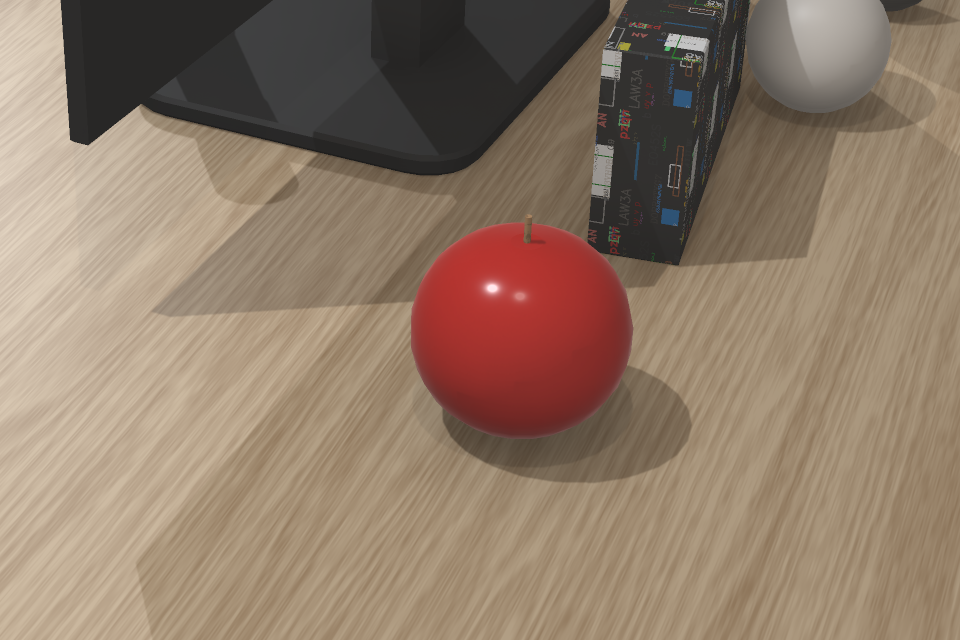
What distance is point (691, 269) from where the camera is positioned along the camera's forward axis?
2.840 ft

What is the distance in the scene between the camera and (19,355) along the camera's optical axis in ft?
2.595

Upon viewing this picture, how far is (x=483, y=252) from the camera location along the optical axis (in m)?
0.730

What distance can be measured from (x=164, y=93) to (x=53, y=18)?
0.119m

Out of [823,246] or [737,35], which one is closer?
[823,246]

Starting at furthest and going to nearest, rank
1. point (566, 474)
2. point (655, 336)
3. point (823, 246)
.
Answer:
point (823, 246)
point (655, 336)
point (566, 474)

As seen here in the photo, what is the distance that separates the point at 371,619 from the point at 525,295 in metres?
0.123

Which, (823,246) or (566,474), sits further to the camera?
(823,246)

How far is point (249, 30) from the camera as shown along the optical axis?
101.9 centimetres

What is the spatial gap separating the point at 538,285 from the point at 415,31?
0.971 ft

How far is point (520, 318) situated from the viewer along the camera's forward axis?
0.714 meters

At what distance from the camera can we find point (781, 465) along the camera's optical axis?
0.753m

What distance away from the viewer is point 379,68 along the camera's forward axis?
98.9 centimetres

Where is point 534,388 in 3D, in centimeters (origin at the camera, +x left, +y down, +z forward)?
(-1.9, 2.3, 71.9)

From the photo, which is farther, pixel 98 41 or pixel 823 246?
pixel 823 246

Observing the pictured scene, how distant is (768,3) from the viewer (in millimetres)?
965

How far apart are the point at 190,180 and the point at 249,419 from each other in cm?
18.2

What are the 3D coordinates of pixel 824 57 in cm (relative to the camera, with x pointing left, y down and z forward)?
(-15.5, -11.8, 95.0)

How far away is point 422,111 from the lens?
0.954 metres

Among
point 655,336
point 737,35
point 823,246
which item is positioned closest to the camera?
point 655,336

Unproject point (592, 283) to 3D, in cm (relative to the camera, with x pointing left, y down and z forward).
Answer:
(-3.9, -1.3, 72.7)

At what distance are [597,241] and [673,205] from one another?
3.7 cm

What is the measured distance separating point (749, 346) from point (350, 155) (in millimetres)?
213
